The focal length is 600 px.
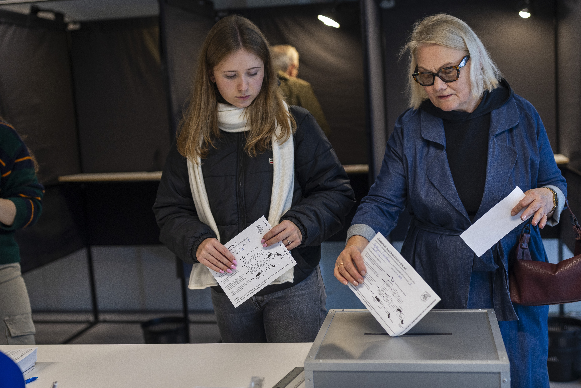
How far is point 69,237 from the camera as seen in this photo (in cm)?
411

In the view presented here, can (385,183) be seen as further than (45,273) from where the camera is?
No

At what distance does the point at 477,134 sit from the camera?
5.58ft

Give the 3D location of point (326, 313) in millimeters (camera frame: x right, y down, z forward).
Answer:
(113, 376, 1871)

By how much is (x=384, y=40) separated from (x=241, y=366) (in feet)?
10.2

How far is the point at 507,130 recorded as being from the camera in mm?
1666

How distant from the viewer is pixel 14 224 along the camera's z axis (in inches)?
80.4

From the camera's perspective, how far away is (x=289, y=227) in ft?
5.44

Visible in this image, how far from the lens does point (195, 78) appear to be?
1.82 m

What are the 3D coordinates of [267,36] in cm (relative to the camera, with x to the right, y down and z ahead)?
(-16, -112, 429)

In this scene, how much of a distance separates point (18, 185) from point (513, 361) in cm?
172

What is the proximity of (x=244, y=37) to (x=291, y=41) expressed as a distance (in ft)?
8.29

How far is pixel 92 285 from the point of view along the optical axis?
14.8 feet

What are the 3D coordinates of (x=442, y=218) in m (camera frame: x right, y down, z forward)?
(0.43, 0.07, 1.69)

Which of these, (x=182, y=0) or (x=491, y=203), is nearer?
(x=491, y=203)

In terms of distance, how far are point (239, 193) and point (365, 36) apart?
155cm

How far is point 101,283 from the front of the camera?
4.80 m

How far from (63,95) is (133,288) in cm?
158

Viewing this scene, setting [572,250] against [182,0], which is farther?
[182,0]

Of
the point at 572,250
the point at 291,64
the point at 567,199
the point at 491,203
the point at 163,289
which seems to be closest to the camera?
the point at 491,203

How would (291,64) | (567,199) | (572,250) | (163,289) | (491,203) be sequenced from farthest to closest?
(163,289)
(291,64)
(567,199)
(572,250)
(491,203)

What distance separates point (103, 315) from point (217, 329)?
1100 millimetres

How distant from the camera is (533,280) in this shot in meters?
1.59
